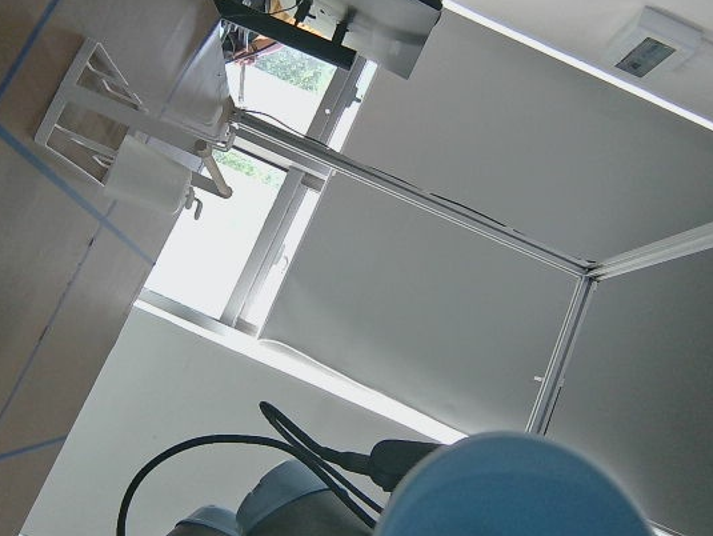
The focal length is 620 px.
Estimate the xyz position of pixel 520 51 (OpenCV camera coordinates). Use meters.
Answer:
(0.733, -0.970, 2.801)

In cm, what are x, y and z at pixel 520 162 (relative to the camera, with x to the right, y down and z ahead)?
(72.0, -46.7, 275.8)

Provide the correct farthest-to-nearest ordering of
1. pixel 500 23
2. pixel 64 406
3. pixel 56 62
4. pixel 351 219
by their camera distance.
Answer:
pixel 500 23 > pixel 351 219 > pixel 64 406 > pixel 56 62

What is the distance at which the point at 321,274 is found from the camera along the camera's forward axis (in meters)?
2.581

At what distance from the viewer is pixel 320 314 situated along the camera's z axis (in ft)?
8.385

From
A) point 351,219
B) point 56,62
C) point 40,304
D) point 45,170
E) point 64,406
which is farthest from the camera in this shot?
point 351,219

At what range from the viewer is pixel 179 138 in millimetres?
668

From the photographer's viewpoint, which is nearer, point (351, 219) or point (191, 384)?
point (191, 384)

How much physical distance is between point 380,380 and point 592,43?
1694 millimetres

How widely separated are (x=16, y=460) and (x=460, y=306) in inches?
74.08

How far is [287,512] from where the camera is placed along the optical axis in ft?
1.387

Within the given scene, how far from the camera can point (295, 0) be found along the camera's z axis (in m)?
1.215

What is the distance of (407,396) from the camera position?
2.541 metres

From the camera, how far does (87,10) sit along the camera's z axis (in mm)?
653

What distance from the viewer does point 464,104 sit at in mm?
2763

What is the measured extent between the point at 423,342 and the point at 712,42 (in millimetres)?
1599

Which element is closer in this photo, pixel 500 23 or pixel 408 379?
pixel 408 379

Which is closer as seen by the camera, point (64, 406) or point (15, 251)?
point (15, 251)

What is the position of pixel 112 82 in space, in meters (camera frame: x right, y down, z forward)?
(-0.291, -0.222, 0.727)

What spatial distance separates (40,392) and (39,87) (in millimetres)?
575

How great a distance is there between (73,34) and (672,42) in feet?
7.659

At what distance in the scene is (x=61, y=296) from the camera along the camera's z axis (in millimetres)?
925

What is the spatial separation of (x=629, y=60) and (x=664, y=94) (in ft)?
1.040
